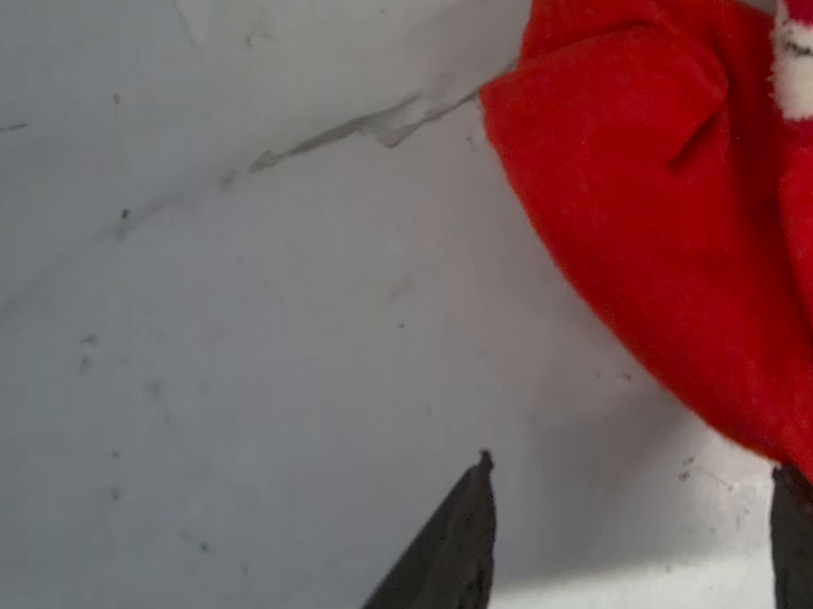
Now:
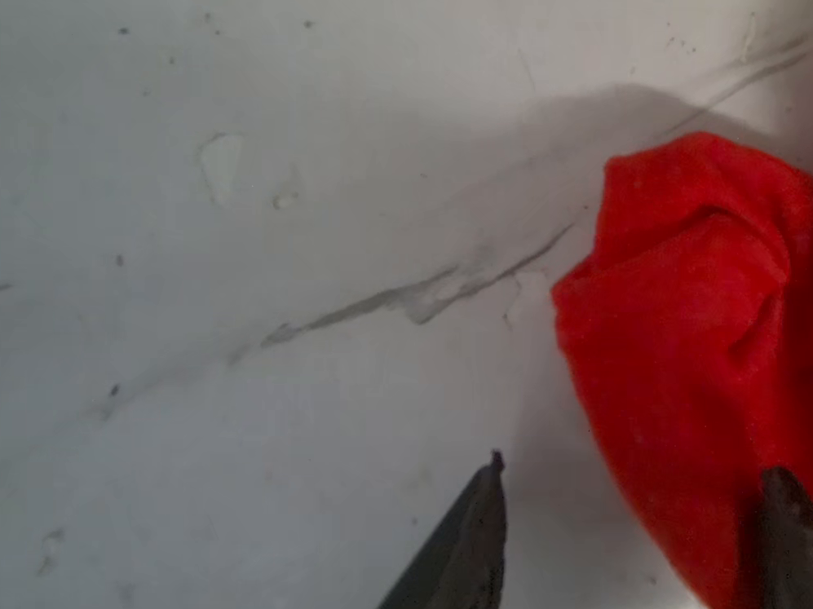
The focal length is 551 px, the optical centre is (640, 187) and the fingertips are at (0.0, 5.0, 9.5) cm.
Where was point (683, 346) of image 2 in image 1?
[620, 156]
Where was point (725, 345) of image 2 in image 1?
[663, 158]
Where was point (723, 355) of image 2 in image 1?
[662, 167]
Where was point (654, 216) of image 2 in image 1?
[584, 36]
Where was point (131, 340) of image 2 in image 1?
[132, 169]
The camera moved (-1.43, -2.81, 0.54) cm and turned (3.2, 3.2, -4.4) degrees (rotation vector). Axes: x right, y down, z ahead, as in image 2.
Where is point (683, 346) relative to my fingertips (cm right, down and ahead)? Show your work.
Match in image 1: (620, 156)
Lens distortion: small
With the camera's turn undone = (620, 156) rotated by (-3.2, -3.2, 4.4) degrees = (590, 184)
Parallax in y = 184 − 346 = -162 px
Pixels from centre = 184 − 187 = -3 px
Depth = (focal length × move down − pixels from centre × move ahead) / parallax = (551 × (-2.81) − (-3) × 0.54) / (-162) = (-1548.31 − (-1.62)) / (-162) = -1546.69 / (-162) = 9.5 cm
Right of the camera ≈ 0.8 cm
Down from the camera ≈ 2.6 cm
From the fingertips = (right, down, depth) − fingertips = (0.8, 2.6, 9.5) − (0.0, 5.0, 9.5) = (0.8, -2.4, 0.0) cm
Between the fingers? no
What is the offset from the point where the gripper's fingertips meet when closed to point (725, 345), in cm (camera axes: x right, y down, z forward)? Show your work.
Match in image 1: (663, 158)
Lens distortion: small
With the camera's turn undone = (663, 158) rotated by (-3.2, -3.2, 4.4) degrees = (633, 189)
Parallax in y = 189 − 345 = -156 px
Pixels from centre = 189 − 187 = 2 px
Depth = (focal length × move down − pixels from centre × move ahead) / parallax = (551 × (-2.81) − 2 × 0.54) / (-156) = (-1548.31 − 1.08) / (-156) = -1549.39 / (-156) = 9.9 cm
Right of the camera ≈ 1.5 cm
Down from the camera ≈ 2.7 cm
From the fingertips = (right, down, depth) − fingertips = (1.5, 2.7, 9.9) − (0.0, 5.0, 9.5) = (1.5, -2.3, 0.4) cm
Between the fingers? no
